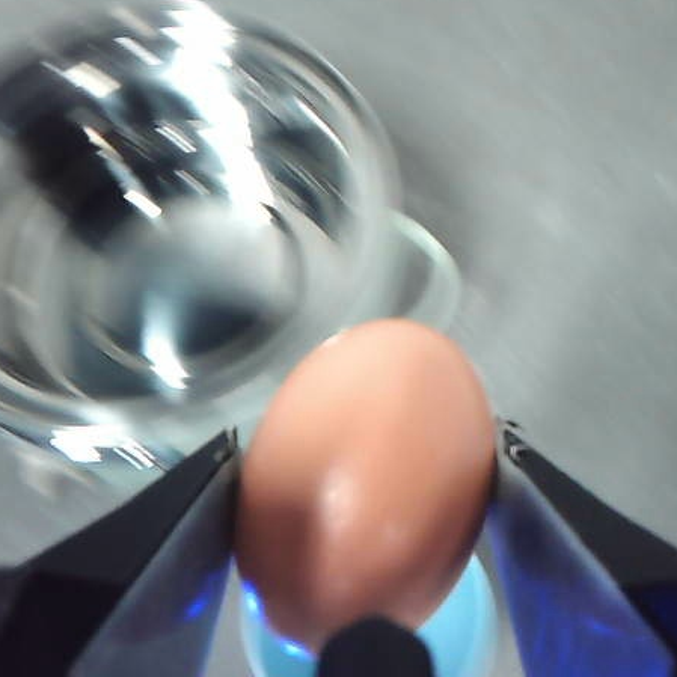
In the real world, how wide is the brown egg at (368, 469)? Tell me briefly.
For the brown egg at (368, 469), the width is 4.7 cm.
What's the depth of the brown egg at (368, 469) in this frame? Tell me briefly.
Looking through the camera, the brown egg at (368, 469) is about 12.1 cm away.
